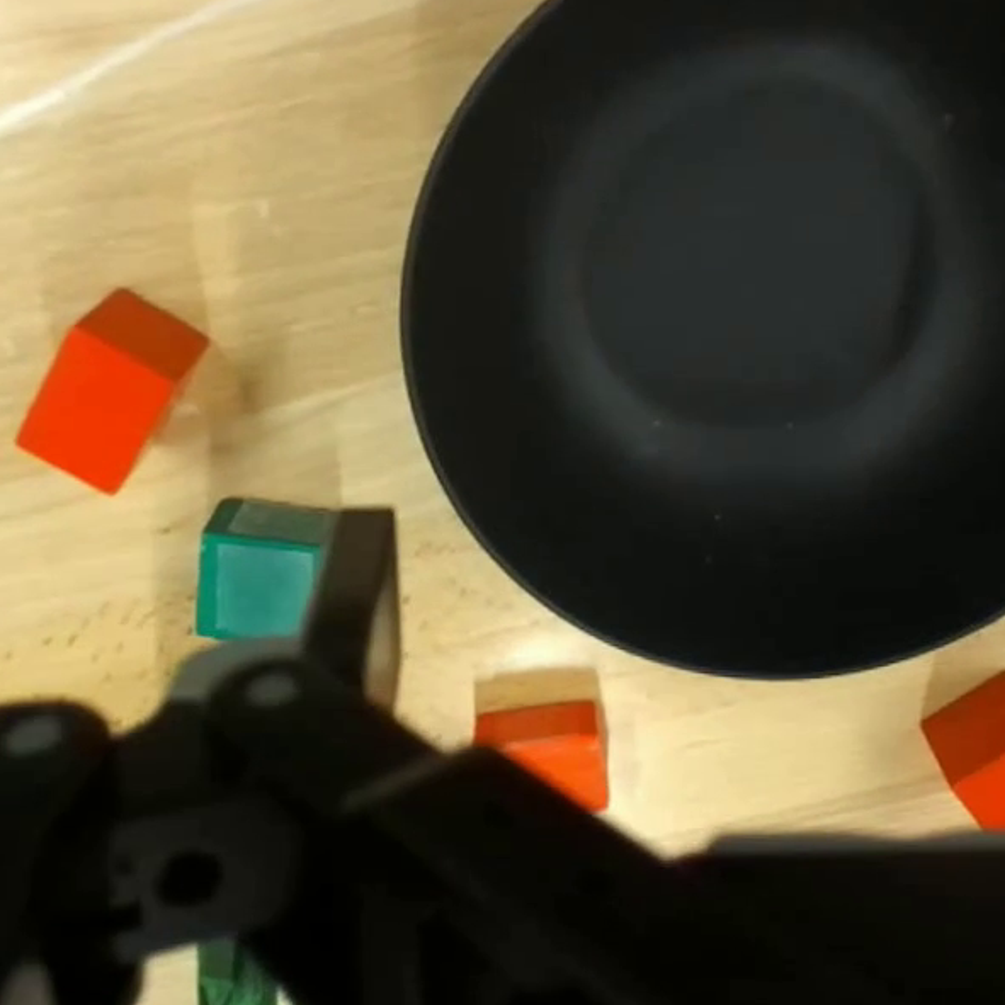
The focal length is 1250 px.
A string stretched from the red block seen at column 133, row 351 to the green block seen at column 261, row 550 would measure 2.4 inches.
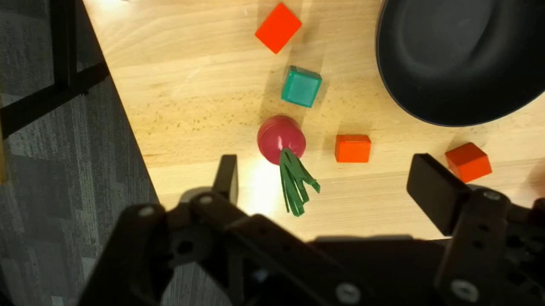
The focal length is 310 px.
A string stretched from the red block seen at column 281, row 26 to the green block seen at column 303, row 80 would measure 2.3 inches.
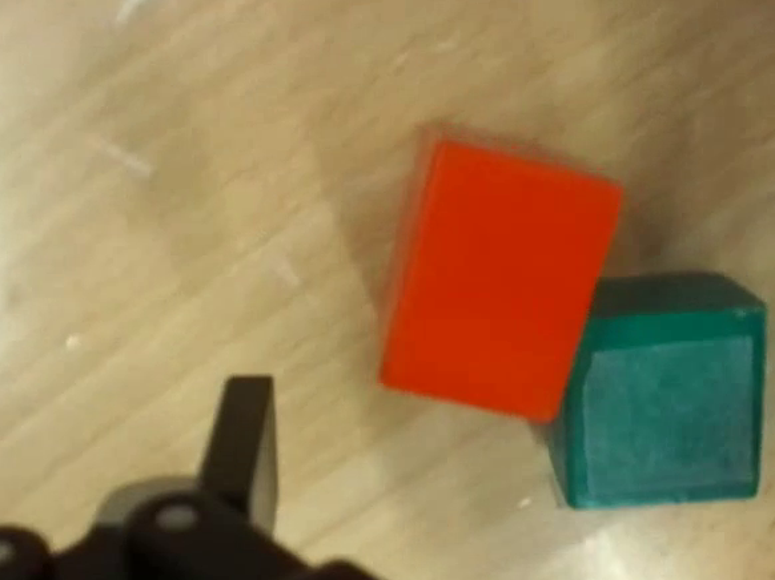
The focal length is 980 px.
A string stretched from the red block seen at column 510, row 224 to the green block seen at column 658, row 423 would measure 1.8 inches.
